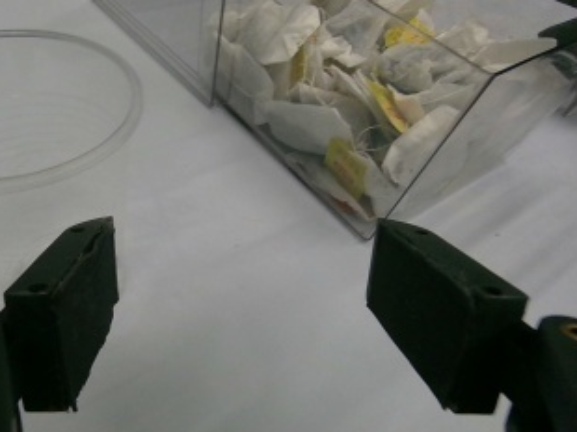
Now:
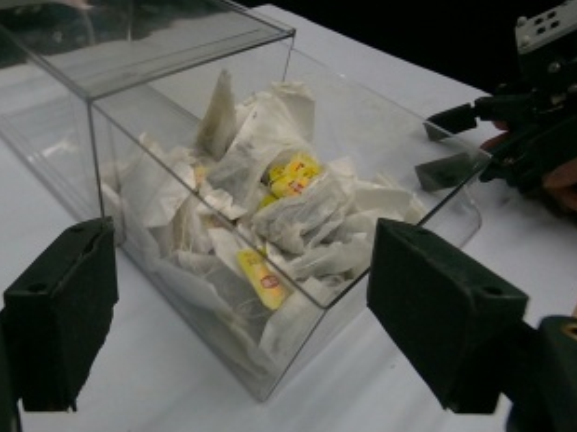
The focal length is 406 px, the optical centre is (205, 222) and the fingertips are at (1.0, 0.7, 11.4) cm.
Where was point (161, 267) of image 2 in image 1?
[272, 110]
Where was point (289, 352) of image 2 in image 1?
[414, 170]
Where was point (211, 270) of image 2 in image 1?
[333, 102]
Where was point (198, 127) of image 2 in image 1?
out of view
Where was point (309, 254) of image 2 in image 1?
[438, 88]
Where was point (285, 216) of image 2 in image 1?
[412, 57]
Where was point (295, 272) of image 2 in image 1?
[422, 101]
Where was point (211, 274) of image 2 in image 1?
[333, 104]
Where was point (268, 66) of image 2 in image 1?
out of view
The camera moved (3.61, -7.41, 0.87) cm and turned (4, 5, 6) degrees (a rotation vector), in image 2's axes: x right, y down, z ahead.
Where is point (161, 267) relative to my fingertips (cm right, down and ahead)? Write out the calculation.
In image 1: (272, 110)
Lens distortion: small
With the camera's turn undone = (272, 110) rotated by (-4, -5, -6) degrees = (225, 136)
Parallax in y = 136 − 267 = -131 px
Pixels from centre = 136 − 222 = -86 px
Depth = (focal length × move down − pixels from centre × move ahead) / parallax = (406 × (-7.41) − (-86) × 0.87) / (-131) = (-3008.46 − (-74.82)) / (-131) = -2933.64 / (-131) = 22.4 cm
Right of the camera = (x − centre x) × depth / focal length = (161 − 205) × 22.4 / 406 = -2.4 cm
Down from the camera = (y − centre y) × depth / focal length = (267 − 222) × 22.4 / 406 = 2.5 cm
Offset = (right, down, depth) − fingertips = (-2.4, 2.5, 22.4) − (1.0, 0.7, 11.4) = (-3.4, 1.8, 11.0) cm
Would closing now pinch that exact spot? no
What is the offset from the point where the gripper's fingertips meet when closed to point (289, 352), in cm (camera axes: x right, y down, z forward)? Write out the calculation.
In image 1: (414, 170)
Lens distortion: small
With the camera's turn undone = (414, 170) rotated by (-4, -5, -6) degrees = (365, 181)
Parallax in y = 181 − 352 = -171 px
Pixels from centre = 181 − 222 = -41 px
Depth = (focal length × move down − pixels from centre × move ahead) / parallax = (406 × (-7.41) − (-41) × 0.87) / (-171) = (-3008.46 − (-35.67)) / (-171) = -2972.79 / (-171) = 17.4 cm
Right of the camera = (x − centre x) × depth / focal length = (289 − 205) × 17.4 / 406 = 3.6 cm
Down from the camera = (y − centre y) × depth / focal length = (352 − 222) × 17.4 / 406 = 5.6 cm
Offset = (right, down, depth) − fingertips = (3.6, 5.6, 17.4) − (1.0, 0.7, 11.4) = (2.6, 4.9, 6.0) cm
Would closing now pinch that exact spot? no
